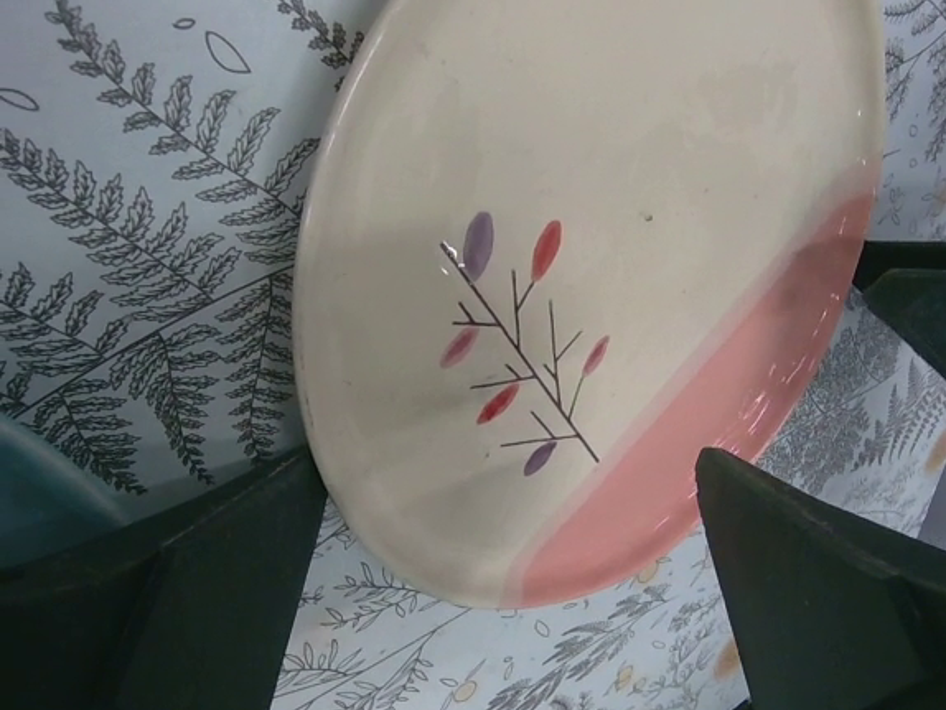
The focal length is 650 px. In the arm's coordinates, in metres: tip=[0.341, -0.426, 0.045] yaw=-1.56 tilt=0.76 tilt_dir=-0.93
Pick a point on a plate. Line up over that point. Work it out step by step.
Plate: pixel (590, 196)
Going straight down, the gripper lands at: (460, 427)
Error right in the picture ≈ 0.039 m
Error up in the picture ≈ 0.054 m
Picture right, in the arm's axes = (cos(yaw), sin(yaw)) = (cos(-1.56), sin(-1.56)) = (0.011, -1.000)
Picture up, in the arm's axes = (-sin(yaw), cos(yaw)) = (1.000, 0.011)
Move = error right · picture right + error up · picture up = 0.039 · (0.011, -1.000) + 0.054 · (1.000, 0.011) = (0.054, -0.038) m
Target = tip + move = (0.341, -0.426) + (0.054, -0.038) = (0.395, -0.464) m
Distance to move = √(0.054² + (-0.038)²) = 0.066 m
Lined up already (within 0.02 m)? 0.066 ≥ 0.02, so no
